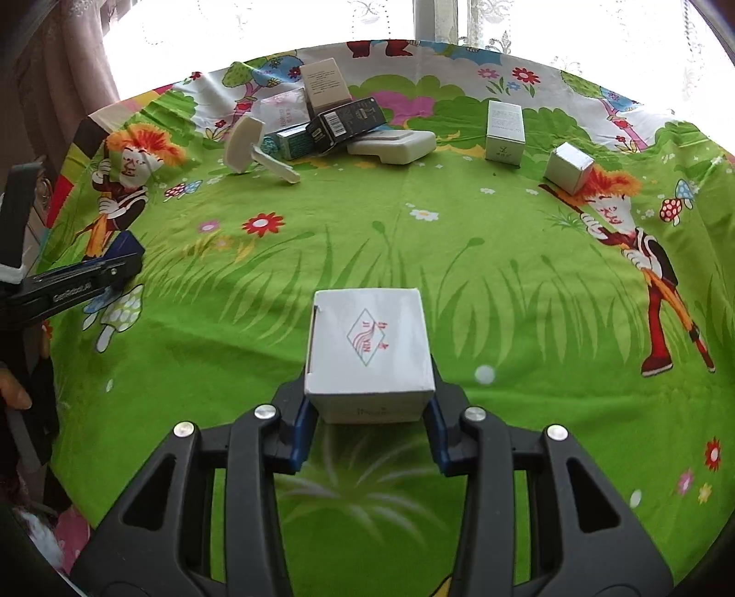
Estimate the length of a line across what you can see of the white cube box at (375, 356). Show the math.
True size ~ 4.1 cm
Opposite edges: (307, 356), (430, 356)
Size in the image = 430 - 307 = 123 px
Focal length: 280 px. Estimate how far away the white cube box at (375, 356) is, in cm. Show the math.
Depth = focal length * true size / size in the image = 280 * 4.1 / 123 = 9.3 cm
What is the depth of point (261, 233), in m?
0.202
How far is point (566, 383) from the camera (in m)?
0.114
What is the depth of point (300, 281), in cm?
16.8
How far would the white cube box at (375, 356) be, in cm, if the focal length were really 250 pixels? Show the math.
Depth = focal length * true size / size in the image = 250 * 4.1 / 123 = 8.3 cm
